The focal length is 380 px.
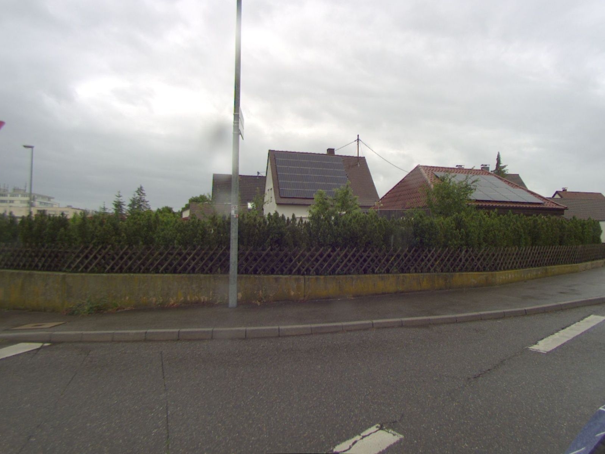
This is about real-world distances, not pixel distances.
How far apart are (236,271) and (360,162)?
29.6 meters

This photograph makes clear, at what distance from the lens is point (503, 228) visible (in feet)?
33.3

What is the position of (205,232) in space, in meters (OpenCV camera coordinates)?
(-2.13, 0.11, 8.28)

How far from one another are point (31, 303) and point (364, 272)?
23.5ft

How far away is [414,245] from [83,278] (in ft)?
23.8

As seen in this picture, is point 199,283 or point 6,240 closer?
point 199,283

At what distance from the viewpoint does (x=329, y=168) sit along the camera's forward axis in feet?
110

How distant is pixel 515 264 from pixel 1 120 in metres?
12.7

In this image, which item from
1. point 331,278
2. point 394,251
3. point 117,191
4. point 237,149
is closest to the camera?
point 237,149

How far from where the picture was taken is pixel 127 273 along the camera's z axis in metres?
7.87

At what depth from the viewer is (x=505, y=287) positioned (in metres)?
9.24

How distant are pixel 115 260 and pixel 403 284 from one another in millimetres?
6227

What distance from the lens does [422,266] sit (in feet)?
29.3

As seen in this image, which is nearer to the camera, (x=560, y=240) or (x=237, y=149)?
(x=237, y=149)

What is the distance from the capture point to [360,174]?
34085 mm

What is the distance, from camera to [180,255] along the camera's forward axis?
7.98 m

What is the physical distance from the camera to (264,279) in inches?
306

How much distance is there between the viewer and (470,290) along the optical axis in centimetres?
872

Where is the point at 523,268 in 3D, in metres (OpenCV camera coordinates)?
(5.87, 1.06, 9.88)

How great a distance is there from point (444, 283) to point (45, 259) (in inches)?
354

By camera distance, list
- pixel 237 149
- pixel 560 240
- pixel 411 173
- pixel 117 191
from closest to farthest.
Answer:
1. pixel 237 149
2. pixel 560 240
3. pixel 411 173
4. pixel 117 191

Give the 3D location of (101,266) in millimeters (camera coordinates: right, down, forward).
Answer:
(-4291, 809, 8125)

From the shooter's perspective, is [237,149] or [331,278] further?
[331,278]
